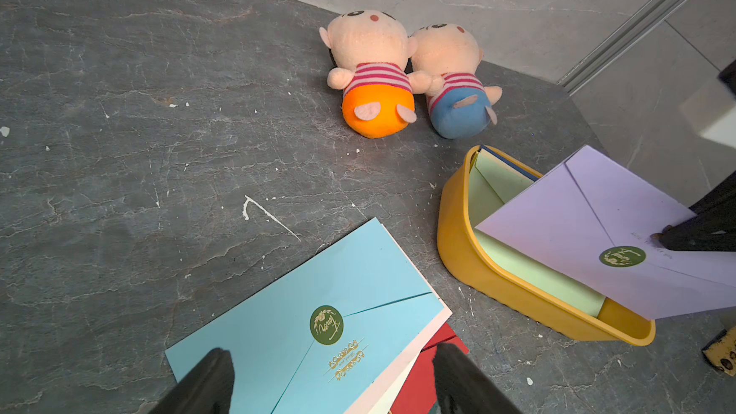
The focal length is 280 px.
To line up with the lilac envelope at x=577, y=225, the gripper must shift right.
Along where the gripper points, the separation between its tips and the blue envelope at x=280, y=335 is 10.0 cm.
Taken left-right from the claw, the blue envelope at x=280, y=335 is located 4.3 cm to the left.
Projected onto the approach axis, the distance from the fingertips to the lilac envelope at x=577, y=225 comes to 15.4 cm.
